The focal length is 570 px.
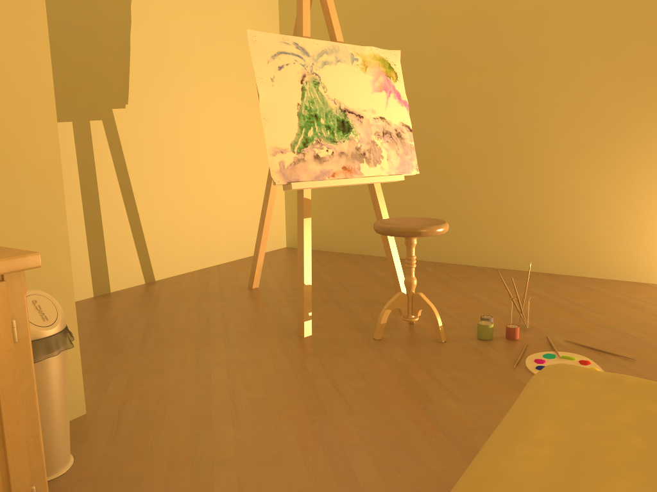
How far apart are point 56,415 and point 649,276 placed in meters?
3.49

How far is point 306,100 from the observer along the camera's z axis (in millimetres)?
2787

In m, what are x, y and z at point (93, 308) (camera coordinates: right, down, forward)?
(-1.36, 0.36, 3.31)

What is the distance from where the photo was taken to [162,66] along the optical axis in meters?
3.88

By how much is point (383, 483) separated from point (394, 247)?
1789mm

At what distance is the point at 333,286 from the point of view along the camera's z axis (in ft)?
12.2

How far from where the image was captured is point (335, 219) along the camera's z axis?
4.87 meters

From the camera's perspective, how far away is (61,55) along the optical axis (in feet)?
10.7

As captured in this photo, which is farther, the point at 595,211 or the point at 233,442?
the point at 595,211

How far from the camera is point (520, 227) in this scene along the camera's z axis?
403 cm

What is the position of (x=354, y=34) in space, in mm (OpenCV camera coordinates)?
(206, -1674, 4507)

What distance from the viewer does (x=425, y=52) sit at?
4.21 meters

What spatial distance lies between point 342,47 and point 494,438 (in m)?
2.46

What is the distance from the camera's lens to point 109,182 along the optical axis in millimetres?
3601

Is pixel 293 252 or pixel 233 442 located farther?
pixel 293 252

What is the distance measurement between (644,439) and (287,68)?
226 centimetres

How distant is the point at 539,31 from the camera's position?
3.77 m

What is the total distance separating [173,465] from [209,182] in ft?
9.65

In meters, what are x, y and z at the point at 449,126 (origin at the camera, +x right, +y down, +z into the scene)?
(0.89, -0.88, 4.20)

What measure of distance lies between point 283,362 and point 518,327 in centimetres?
110

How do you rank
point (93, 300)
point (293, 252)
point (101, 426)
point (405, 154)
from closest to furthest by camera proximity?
1. point (101, 426)
2. point (405, 154)
3. point (93, 300)
4. point (293, 252)

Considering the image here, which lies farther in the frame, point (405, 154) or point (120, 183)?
point (120, 183)

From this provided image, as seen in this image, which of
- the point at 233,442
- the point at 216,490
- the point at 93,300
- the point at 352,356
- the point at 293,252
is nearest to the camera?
the point at 216,490
